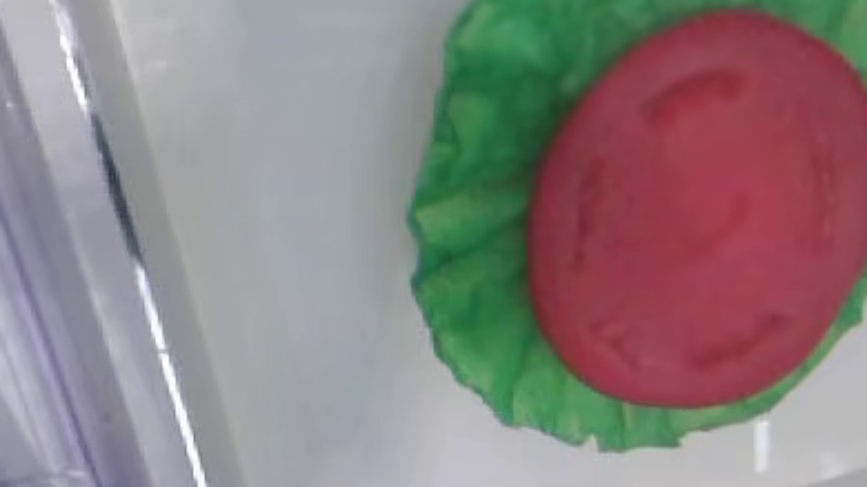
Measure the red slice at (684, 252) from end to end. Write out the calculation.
Physical span: about 8.4 cm
Opposite edges: (613, 395), (796, 29)
Span in pixels = sqrt((796 - 613)^2 + (395 - 29)^2) = 409 px
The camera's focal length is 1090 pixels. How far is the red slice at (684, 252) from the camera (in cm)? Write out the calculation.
Distance from the camera = focal length * physical span / span in pixels = 1090 * 8.4 / 409 = 22.4 cm
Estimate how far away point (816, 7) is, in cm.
23.0
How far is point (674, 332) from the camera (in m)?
0.239
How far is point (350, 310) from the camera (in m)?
0.255
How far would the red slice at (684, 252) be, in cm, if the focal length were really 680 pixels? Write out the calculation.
Distance from the camera = focal length * physical span / span in pixels = 680 * 8.4 / 409 = 14.0 cm
